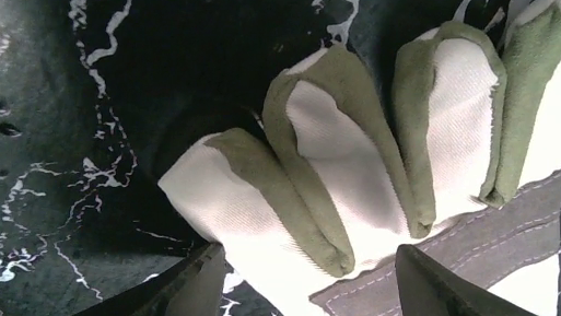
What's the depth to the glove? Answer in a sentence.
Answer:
The distance from the camera to the glove is 13.2 centimetres.
